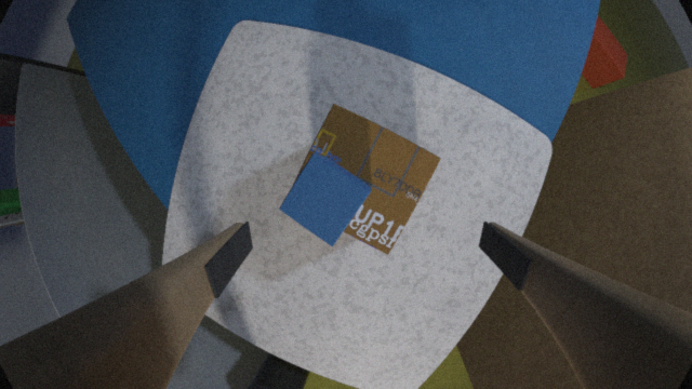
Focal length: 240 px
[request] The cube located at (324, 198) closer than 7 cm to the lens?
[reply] no
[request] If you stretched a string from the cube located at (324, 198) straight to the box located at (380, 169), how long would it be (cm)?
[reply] 4.8 cm
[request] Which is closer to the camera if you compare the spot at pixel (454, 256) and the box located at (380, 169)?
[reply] the box located at (380, 169)
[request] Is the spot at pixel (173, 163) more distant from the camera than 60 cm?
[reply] no
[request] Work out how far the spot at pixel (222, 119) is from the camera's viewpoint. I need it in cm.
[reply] 25.8 cm
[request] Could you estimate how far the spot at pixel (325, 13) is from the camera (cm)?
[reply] 23.3 cm
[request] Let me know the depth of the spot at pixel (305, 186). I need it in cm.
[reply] 12.2 cm
